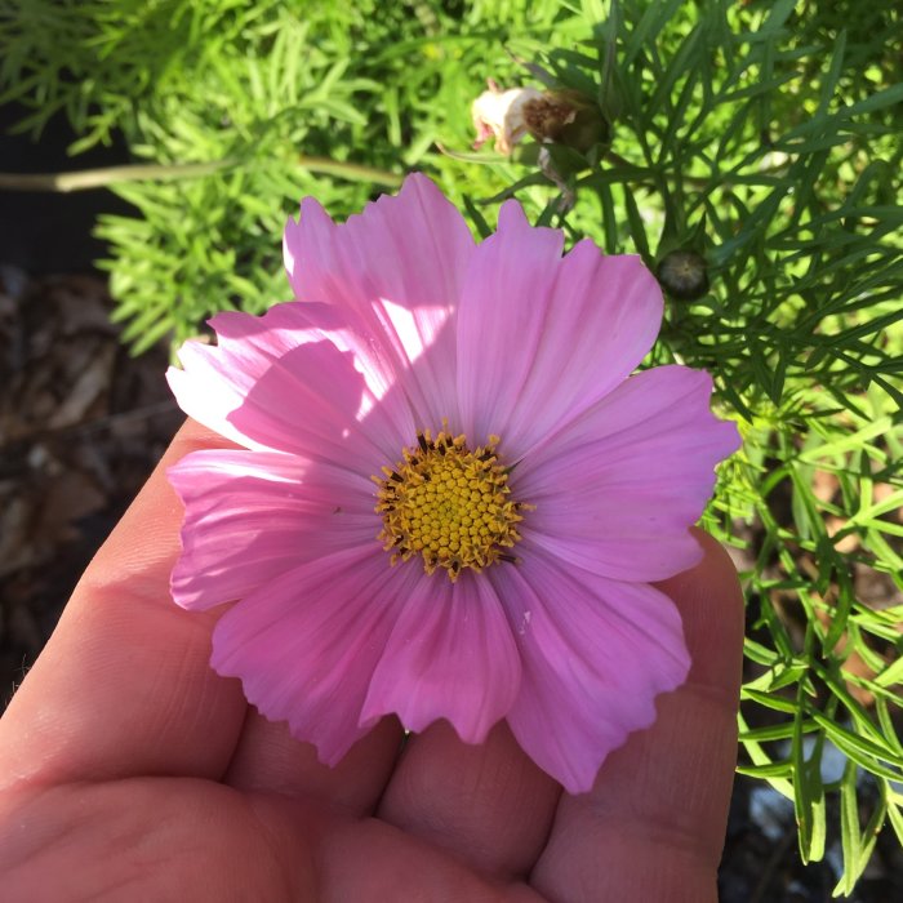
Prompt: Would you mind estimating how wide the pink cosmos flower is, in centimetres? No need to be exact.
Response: 7cm.

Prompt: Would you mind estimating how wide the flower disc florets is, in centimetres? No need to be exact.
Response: 2cm.

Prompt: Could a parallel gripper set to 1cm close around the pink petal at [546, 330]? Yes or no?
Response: No.

